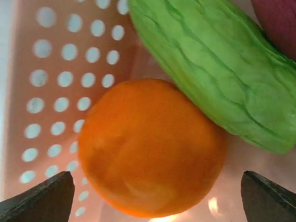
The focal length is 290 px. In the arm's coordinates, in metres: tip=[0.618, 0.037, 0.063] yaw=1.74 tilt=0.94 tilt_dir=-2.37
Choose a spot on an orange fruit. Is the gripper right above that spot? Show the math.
Orange fruit: pixel (152, 149)
Going straight down, the gripper lands at: (157, 179)
Error right in the picture ≈ 0.009 m
Error up in the picture ≈ 0.019 m
Picture right, in the arm's axes = (cos(yaw), sin(yaw)) = (cos(1.74), sin(1.74)) = (-0.168, 0.986)
Picture up, in the arm's axes = (-sin(yaw), cos(yaw)) = (-0.986, -0.168)
Move = error right × picture right + error up × picture up = 0.009 × (-0.168, 0.986) + 0.019 × (-0.986, -0.168) = (-0.020, 0.006) m
Target = tip + move = (0.618, 0.037) + (-0.020, 0.006) = (0.598, 0.043) m
Distance to move = √((-0.020)² + 0.006²) = 0.021 m
Lined up (within 0.02 m)? 0.021 ≥ 0.02, so no
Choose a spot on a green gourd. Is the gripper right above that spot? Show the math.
Green gourd: pixel (223, 62)
Going straight down, the gripper lands at: (157, 179)
Error right in the picture ≈ 0.038 m
Error up in the picture ≈ 0.055 m
Picture right, in the arm's axes = (cos(yaw), sin(yaw)) = (cos(1.74), sin(1.74)) = (-0.168, 0.986)
Picture up, in the arm's axes = (-sin(yaw), cos(yaw)) = (-0.986, -0.168)
Move = error right × picture right + error up × picture up = 0.038 × (-0.168, 0.986) + 0.055 × (-0.986, -0.168) = (-0.061, 0.028) m
Target = tip + move = (0.618, 0.037) + (-0.061, 0.028) = (0.557, 0.065) m
Distance to move = √((-0.061)² + 0.028²) = 0.067 m
Lined up (within 0.02 m)? 0.067 ≥ 0.02, so no
